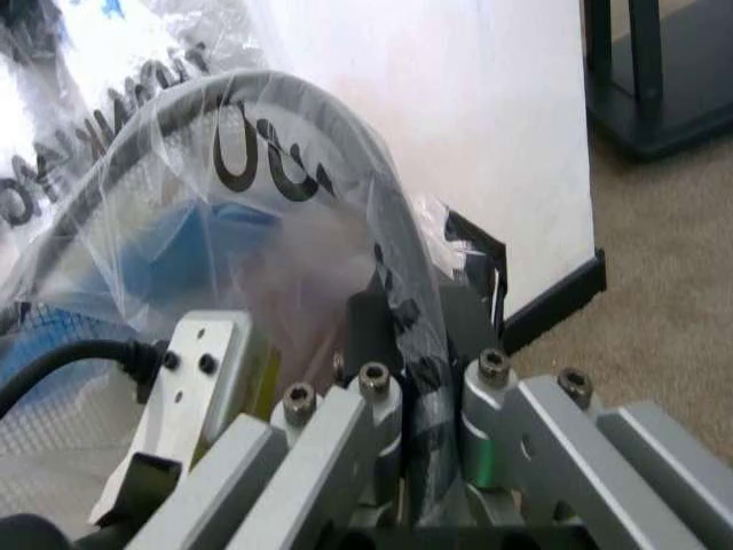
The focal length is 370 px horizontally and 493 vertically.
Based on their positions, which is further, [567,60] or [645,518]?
[567,60]

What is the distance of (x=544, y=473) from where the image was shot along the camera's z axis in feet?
0.24

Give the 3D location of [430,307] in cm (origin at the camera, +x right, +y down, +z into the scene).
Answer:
(1.8, 0.6, 9.8)

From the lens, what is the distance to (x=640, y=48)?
2.289 ft

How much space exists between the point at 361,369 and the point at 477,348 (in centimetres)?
3.1

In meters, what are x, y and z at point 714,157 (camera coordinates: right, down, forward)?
(0.621, -0.159, 0.653)

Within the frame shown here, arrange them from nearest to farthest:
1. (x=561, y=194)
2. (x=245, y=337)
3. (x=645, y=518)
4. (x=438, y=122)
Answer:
(x=645, y=518) → (x=245, y=337) → (x=438, y=122) → (x=561, y=194)

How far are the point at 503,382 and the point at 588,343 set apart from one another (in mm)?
527

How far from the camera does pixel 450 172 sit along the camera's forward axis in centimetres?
44.9

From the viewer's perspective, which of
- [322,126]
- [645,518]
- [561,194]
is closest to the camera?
[645,518]

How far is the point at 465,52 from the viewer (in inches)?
16.03

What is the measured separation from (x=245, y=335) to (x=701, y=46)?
3.434 feet

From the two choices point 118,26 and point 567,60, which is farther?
point 567,60

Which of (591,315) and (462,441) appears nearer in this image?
(462,441)

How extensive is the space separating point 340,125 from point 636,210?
2.397 ft

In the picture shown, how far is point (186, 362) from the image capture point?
14.4 centimetres

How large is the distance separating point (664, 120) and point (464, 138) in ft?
1.64

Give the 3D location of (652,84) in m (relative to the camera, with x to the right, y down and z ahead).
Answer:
(0.564, -0.282, 0.720)

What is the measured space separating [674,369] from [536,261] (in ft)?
0.61

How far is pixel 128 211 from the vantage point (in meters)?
0.16

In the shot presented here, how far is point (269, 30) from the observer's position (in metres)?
0.35

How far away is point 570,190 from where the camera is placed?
508 mm

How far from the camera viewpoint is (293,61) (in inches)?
14.34
